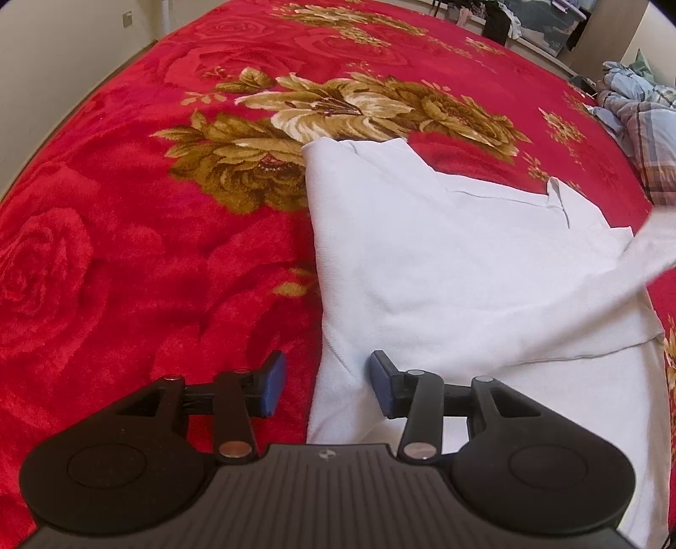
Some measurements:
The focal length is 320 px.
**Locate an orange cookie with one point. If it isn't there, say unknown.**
unknown

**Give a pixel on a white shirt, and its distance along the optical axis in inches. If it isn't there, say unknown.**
x=423, y=270, 7.6 in

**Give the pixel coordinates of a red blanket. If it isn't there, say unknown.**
x=127, y=254

